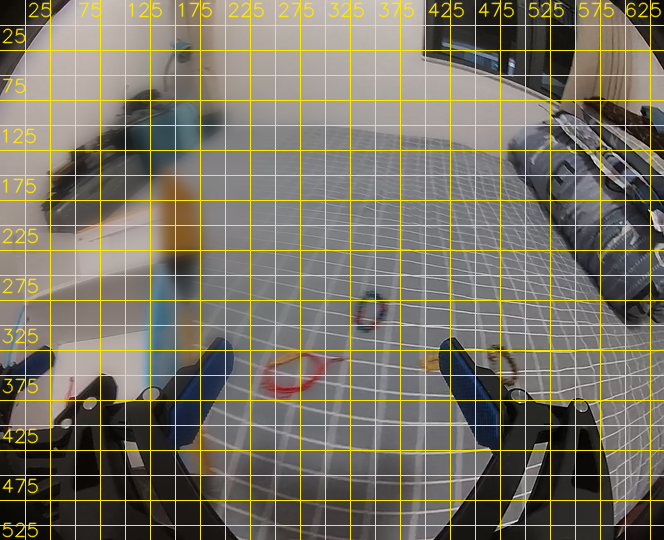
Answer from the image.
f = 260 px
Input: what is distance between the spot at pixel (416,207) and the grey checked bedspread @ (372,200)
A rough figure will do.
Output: approximately 12 centimeters
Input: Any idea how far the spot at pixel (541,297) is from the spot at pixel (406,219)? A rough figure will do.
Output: approximately 37 centimeters
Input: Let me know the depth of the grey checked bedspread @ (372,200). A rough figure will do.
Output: approximately 66 centimeters
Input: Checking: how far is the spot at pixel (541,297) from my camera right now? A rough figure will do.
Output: approximately 40 centimeters
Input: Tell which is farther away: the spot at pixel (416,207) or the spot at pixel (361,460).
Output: the spot at pixel (416,207)
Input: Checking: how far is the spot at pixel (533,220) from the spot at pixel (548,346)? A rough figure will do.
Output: approximately 53 centimeters
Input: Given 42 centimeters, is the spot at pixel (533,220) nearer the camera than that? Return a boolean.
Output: false
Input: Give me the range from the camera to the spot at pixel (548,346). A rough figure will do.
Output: approximately 31 centimeters
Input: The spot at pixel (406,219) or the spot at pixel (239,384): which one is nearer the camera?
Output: the spot at pixel (239,384)
